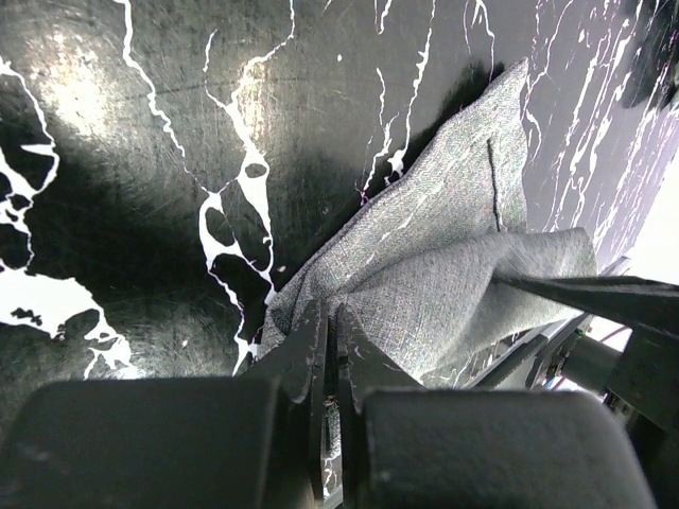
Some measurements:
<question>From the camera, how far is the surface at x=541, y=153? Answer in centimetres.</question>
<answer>Close to 26.4 centimeters.</answer>
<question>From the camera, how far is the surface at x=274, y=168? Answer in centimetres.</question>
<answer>Close to 12.6 centimeters.</answer>
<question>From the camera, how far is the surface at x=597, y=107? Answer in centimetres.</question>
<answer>Close to 30.5 centimeters.</answer>
